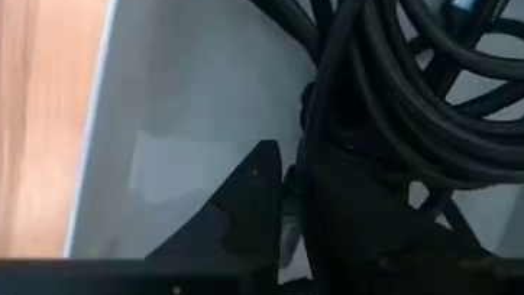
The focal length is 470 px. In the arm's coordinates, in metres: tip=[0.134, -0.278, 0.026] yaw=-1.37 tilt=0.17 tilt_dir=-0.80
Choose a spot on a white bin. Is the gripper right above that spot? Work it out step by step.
White bin: pixel (203, 71)
Where the gripper would land: (257, 115)
Offset right in the image ~ -0.017 m
Offset up in the image ~ 0.014 m
Image right, in the arm's axes = (cos(yaw), sin(yaw)) = (cos(-1.37), sin(-1.37)) = (0.199, -0.980)
Image up, in the arm's axes = (-sin(yaw), cos(yaw)) = (0.980, 0.199)
Move = offset right * image right + offset up * image up = -0.017 * (0.199, -0.980) + 0.014 * (0.980, 0.199) = (0.010, 0.019) m
New position = tip + move = (0.134, -0.278) + (0.010, 0.019) = (0.144, -0.259) m
Distance to move = sqrt(0.010**2 + 0.019**2) = 0.021 m
Lined up (within 0.02 m)? 0.021 >= 0.02, so no
